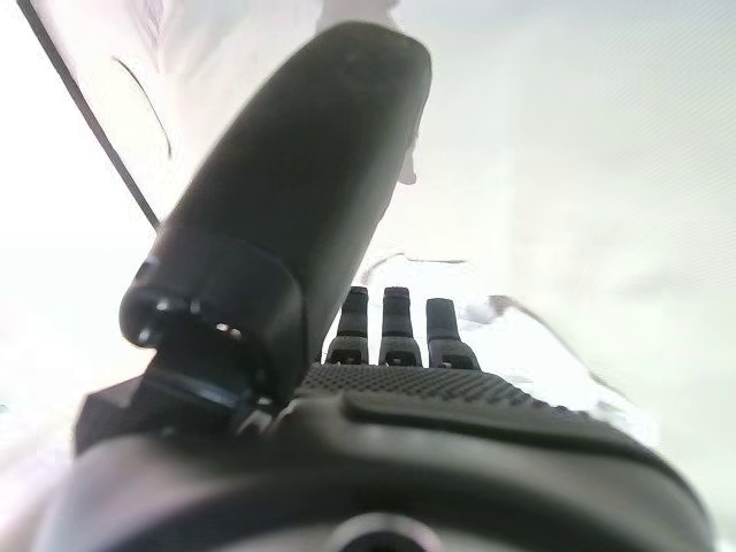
[request] I need to know: is the white cloth located at (541, 345) over 7 inches from the camera? Return JSON.
[reply] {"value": true}
[request] Report the depth value at the spot at pixel (567, 140). (in inches) Return JSON.
[reply] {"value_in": 10.4}
[request] What's the distance between the white cloth located at (541, 345) and the spot at pixel (697, 409) in inches? Return JSON.
[reply] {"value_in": 4.8}
[request] Is it the spot at pixel (352, 166) or the spot at pixel (687, 357) that's farther from the camera? Return JSON.
[reply] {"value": "spot at pixel (687, 357)"}
[request] The spot at pixel (697, 409) is it farther from camera than the spot at pixel (321, 75)? Return JSON.
[reply] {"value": true}
[request] In terms of depth, which comes first from the camera: the spot at pixel (569, 224) or the spot at pixel (366, 189)? Return JSON.
[reply] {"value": "spot at pixel (366, 189)"}
[request] From the spot at pixel (366, 189), how far is the spot at pixel (321, 75) in inches? Return JSON.
[reply] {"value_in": 1.0}
